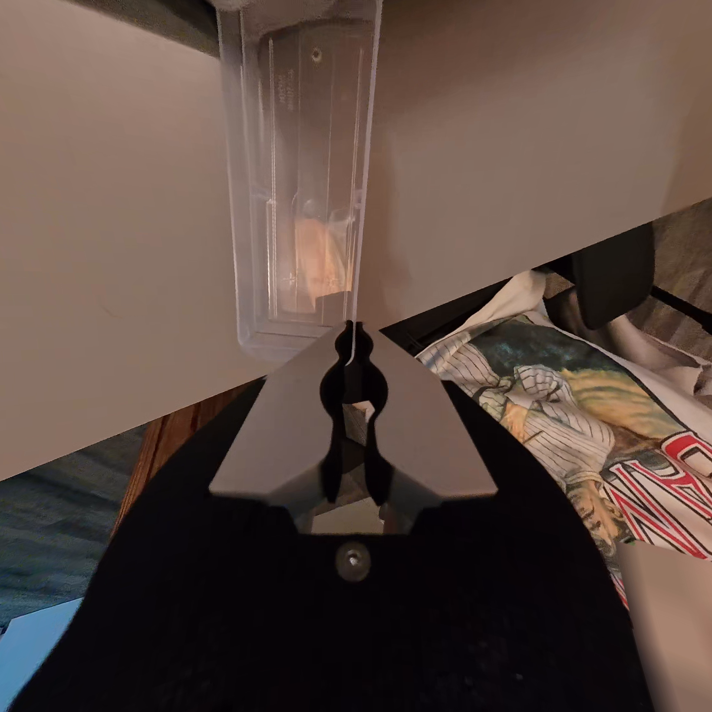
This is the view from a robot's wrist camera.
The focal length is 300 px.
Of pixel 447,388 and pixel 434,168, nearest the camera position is pixel 447,388.
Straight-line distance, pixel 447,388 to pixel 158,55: 24.3 centimetres.
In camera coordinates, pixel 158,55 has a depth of 17.1 centimetres.
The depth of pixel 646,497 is 28.7 centimetres.
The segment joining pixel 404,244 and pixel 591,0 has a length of 18.7 centimetres.
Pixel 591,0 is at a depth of 19.4 centimetres.
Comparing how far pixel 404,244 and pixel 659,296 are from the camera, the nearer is pixel 404,244.
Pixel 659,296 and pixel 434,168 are 111.0 centimetres apart.
